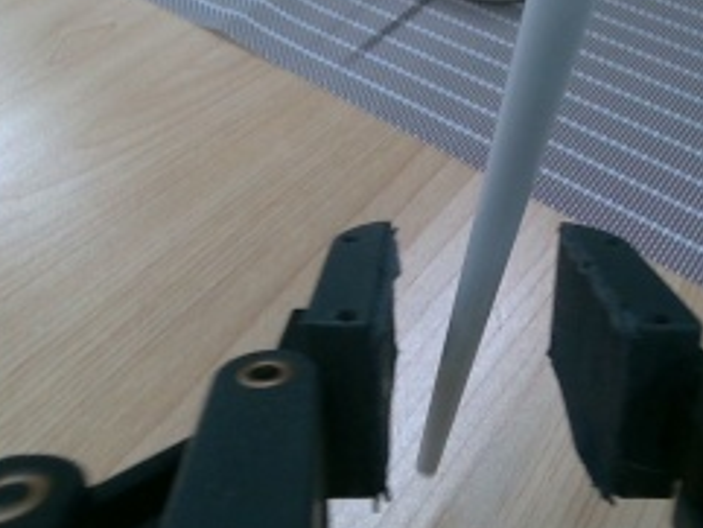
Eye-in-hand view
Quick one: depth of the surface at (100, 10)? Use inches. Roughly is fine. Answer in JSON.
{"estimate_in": 11}
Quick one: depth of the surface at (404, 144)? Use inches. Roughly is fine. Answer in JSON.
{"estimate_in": 9}
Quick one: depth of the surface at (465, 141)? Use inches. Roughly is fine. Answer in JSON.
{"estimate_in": 9}
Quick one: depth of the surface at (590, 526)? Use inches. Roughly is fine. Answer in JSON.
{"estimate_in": 5}
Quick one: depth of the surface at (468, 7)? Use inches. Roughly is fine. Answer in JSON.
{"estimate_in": 10}
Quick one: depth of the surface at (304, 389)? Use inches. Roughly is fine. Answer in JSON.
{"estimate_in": 3}
